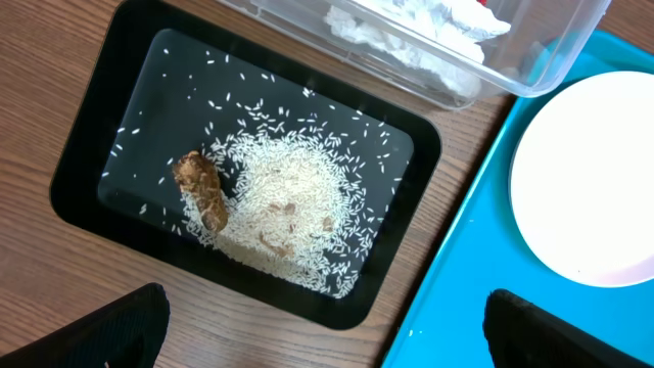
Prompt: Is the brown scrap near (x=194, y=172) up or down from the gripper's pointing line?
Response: Move the gripper down.

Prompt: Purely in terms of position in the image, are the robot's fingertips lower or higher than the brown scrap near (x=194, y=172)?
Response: The robot's fingertips are lower in the image.

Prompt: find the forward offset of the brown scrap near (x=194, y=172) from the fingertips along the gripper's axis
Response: 175 millimeters in the pointing direction.

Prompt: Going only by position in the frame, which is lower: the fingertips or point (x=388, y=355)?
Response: In the frame, point (x=388, y=355) appears lower than the fingertips.

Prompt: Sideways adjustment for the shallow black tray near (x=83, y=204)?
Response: Just about 206 millimeters left.

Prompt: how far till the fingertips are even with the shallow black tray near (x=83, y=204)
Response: It's 170 millimeters.

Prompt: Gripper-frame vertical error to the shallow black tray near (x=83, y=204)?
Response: Move the gripper 65 millimeters down.

